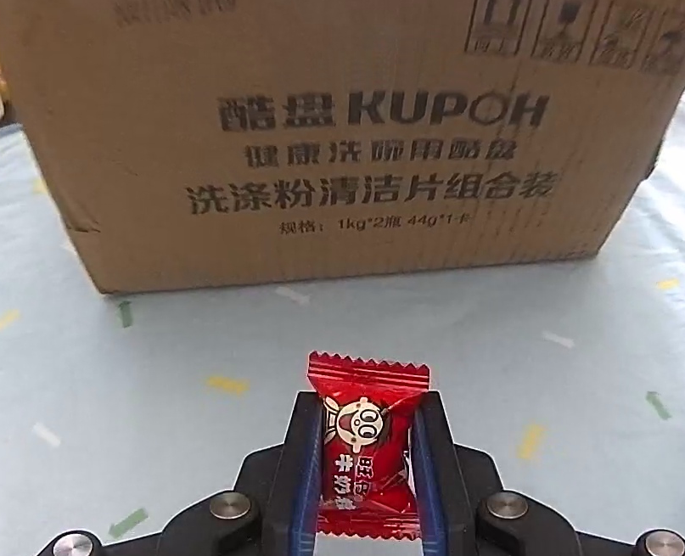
> Work out how far point <86, 278> is from the camera's viewpoint.
21.9 cm
> What's the camera's distance to point <95, 507>?
15.5 cm
> How far back from the lens is point <476, 303>?
21.5 cm
> Tell me how much more distant point <5, 133> is than point <593, 130>.
13.1 cm
